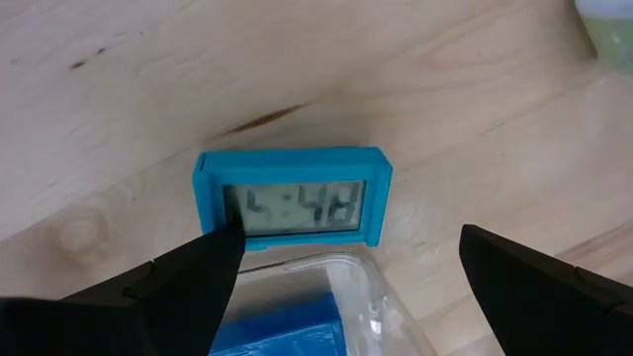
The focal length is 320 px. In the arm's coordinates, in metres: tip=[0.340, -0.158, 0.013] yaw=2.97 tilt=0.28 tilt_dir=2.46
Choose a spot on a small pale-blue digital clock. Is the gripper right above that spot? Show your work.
Small pale-blue digital clock: pixel (304, 196)
Going straight down, the gripper lands at: (343, 226)
Gap right in the image ≈ -0.014 m
Gap up in the image ≈ 0.014 m
Image right, in the arm's axes = (cos(yaw), sin(yaw)) = (cos(2.97), sin(2.97)) = (-0.985, 0.171)
Image up, in the arm's axes = (-sin(yaw), cos(yaw)) = (-0.171, -0.985)
Move = gap right × image right + gap up × image up = -0.014 × (-0.985, 0.171) + 0.014 × (-0.171, -0.985) = (0.011, -0.016) m
Target = tip + move = (0.340, -0.158) + (0.011, -0.016) = (0.351, -0.174) m
Distance to move = √(0.011² + (-0.016)²) = 0.019 m
Lined up (within 0.02 m)? 0.019 < 0.02, so yes
